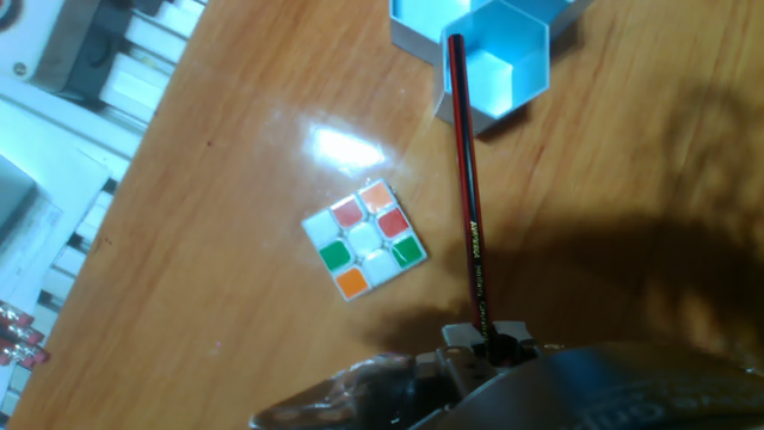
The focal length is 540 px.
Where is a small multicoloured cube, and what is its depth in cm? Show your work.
Pixel: (362, 234)
Edge pixels: (324, 263), (405, 216)
Apparent span = √((405 - 324)² + (263 - 216)²) = 94 px
True span ≈ 5.4 cm
Distance from the camera = focal length · true span / apparent span = 540 · 5.4 / 94 = 31.0 cm
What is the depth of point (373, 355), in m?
0.372
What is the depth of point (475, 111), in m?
0.296
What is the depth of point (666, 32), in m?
0.365
